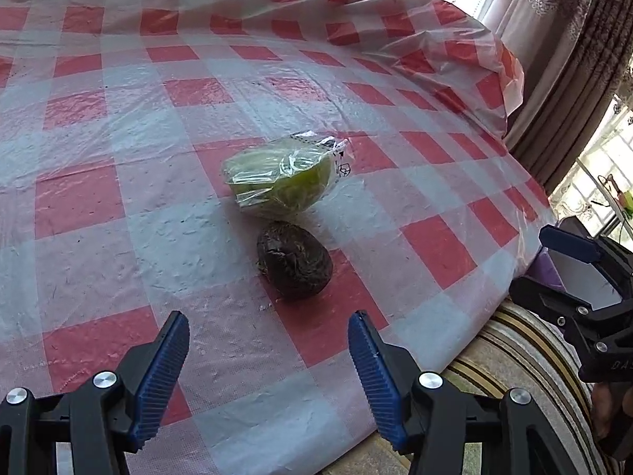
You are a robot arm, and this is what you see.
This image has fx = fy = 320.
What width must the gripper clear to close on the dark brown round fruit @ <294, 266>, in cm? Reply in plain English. Measured across, the dark brown round fruit @ <294, 266> comes to 4.1 cm.
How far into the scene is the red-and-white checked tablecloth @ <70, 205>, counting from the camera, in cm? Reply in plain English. The z-distance from the camera to the red-and-white checked tablecloth @ <70, 205> is 16.4 cm.
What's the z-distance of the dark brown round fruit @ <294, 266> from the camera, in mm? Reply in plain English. In camera coordinates, the dark brown round fruit @ <294, 266> has a depth of 144 mm.
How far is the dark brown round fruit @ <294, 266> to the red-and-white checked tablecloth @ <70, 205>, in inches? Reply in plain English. As the crow flies, the dark brown round fruit @ <294, 266> to the red-and-white checked tablecloth @ <70, 205> is 5.3 in.
